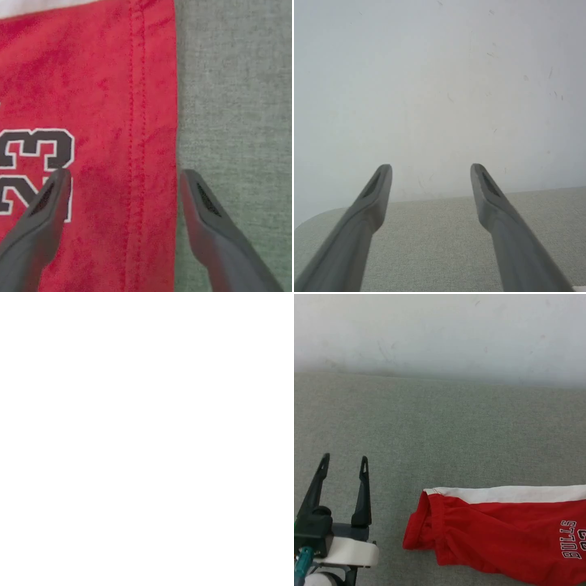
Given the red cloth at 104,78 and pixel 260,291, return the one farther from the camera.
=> red cloth at 104,78
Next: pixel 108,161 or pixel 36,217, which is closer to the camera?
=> pixel 36,217
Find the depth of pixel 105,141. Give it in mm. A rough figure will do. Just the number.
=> 114
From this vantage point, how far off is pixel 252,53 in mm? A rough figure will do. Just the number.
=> 124
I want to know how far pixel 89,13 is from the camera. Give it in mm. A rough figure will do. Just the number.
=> 122
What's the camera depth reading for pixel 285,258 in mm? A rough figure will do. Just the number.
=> 111
